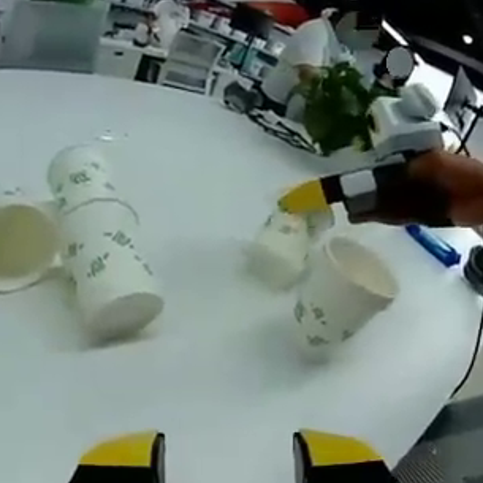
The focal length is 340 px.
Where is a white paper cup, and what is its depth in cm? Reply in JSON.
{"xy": [349, 287], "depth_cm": 23.6}
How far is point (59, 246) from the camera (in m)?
0.225
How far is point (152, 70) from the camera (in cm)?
251.8
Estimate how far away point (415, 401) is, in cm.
30.5
